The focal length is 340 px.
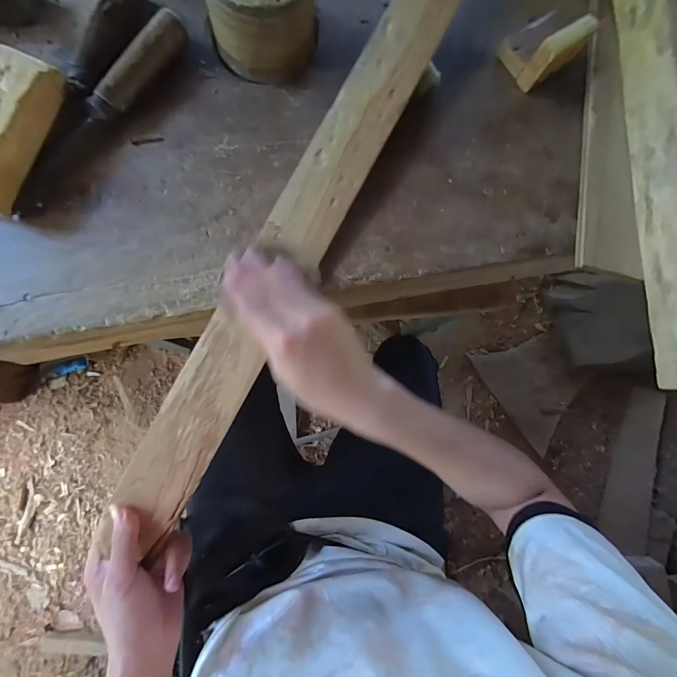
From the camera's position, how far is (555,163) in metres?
0.394

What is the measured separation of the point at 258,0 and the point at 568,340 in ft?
3.946

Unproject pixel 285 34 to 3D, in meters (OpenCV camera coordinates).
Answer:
(-0.050, -0.284, 0.330)

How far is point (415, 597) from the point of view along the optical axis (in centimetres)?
33.2

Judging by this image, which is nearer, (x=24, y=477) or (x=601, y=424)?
(x=24, y=477)

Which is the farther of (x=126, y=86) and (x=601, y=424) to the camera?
(x=601, y=424)

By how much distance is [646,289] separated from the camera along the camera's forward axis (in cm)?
37.0

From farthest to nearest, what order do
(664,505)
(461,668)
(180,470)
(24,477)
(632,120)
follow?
(664,505)
(24,477)
(632,120)
(180,470)
(461,668)

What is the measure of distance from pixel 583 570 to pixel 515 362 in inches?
37.45

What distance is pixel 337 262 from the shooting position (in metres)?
0.346

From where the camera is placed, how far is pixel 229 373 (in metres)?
0.323

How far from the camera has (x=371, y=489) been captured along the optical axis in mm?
554

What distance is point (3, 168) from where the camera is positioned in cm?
29.3

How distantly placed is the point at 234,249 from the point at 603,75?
0.475 meters

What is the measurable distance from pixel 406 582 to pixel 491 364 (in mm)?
908

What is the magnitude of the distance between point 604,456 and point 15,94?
1.529 meters

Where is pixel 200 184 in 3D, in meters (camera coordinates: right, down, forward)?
(-0.136, -0.150, 0.343)

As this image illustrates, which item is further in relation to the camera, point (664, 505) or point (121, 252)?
point (664, 505)

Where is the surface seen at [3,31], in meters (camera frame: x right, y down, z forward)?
(-0.312, -0.286, 0.334)

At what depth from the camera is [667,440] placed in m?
1.132

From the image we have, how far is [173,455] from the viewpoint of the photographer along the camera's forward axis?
1.031 ft

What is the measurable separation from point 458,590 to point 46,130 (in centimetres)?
57.6

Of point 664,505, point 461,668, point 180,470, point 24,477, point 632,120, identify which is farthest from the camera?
point 664,505
